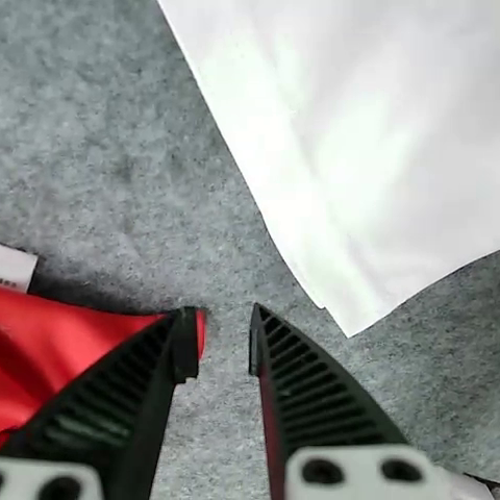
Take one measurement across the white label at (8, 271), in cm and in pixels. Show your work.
True size: about 1.4 cm
Edges: (4, 287), (15, 249)
Size in the image = sqrt((15 - 4)^2 + (287 - 249)^2) = 40 px
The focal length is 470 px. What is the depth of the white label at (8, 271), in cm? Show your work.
Distance from the camera = focal length * true size / size in the image = 470 * 1.4 / 40 = 16.4 cm
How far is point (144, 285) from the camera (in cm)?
18.3
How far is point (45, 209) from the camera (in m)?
0.156
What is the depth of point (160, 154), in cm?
15.1
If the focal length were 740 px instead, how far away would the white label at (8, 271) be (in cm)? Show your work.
Distance from the camera = focal length * true size / size in the image = 740 * 1.4 / 40 = 25.9 cm
